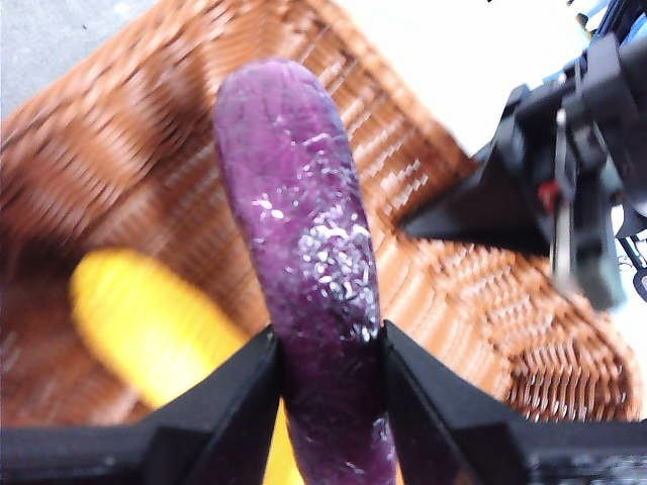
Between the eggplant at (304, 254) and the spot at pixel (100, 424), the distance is 0.178 metres.
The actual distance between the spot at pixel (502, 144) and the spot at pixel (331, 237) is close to 0.127 metres.
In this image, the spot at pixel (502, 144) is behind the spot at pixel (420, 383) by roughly 0.107 metres.
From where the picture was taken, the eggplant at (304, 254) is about 0.106 metres away.
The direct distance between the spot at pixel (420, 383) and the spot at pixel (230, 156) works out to 0.065 metres.
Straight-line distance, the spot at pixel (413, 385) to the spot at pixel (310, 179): 0.050 metres.
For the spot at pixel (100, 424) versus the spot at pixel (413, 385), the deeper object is the spot at pixel (100, 424).
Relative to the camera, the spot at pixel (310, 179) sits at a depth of 0.104 metres.
